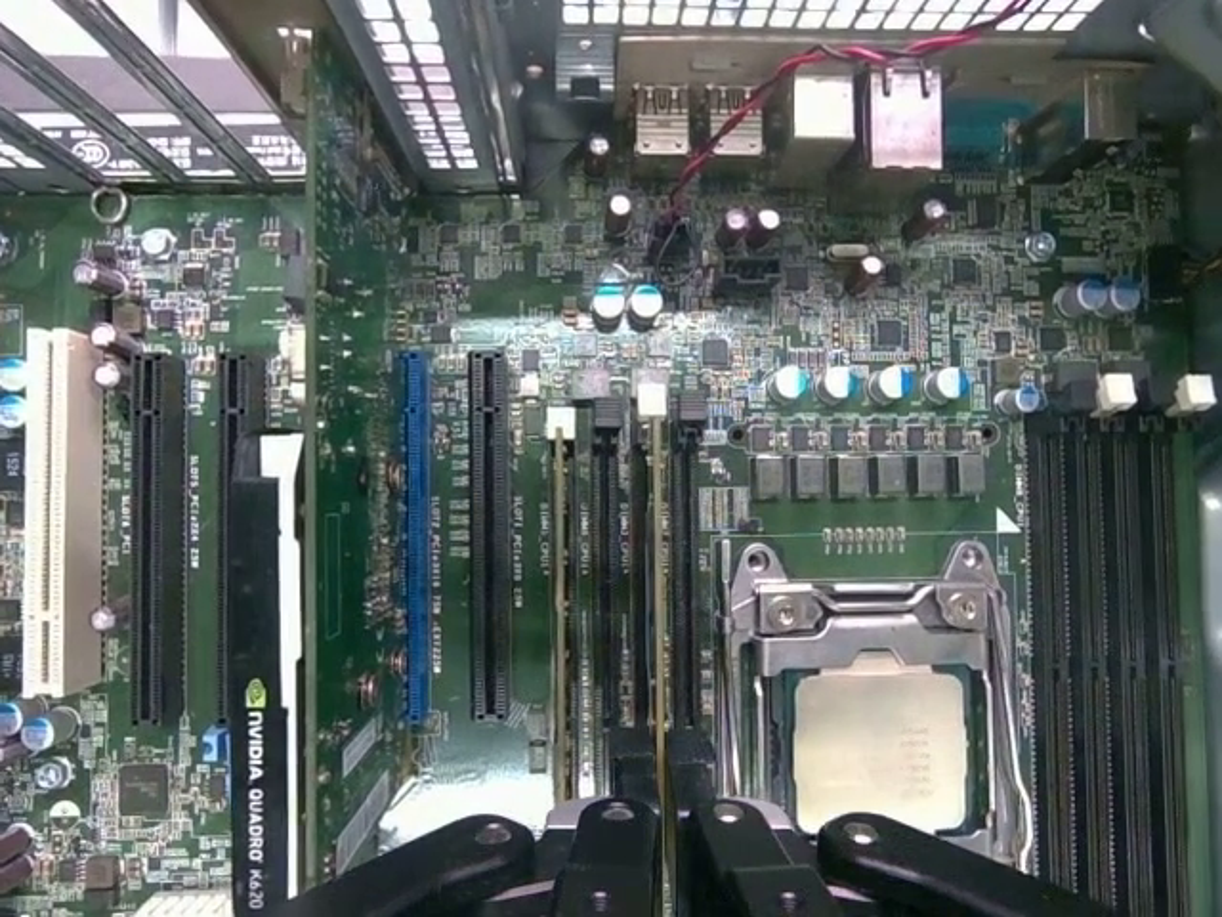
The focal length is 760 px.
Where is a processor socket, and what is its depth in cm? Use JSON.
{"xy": [879, 734], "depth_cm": 18.6}
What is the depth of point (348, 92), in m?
0.14
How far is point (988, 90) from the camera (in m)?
0.18
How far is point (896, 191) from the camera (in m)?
0.18
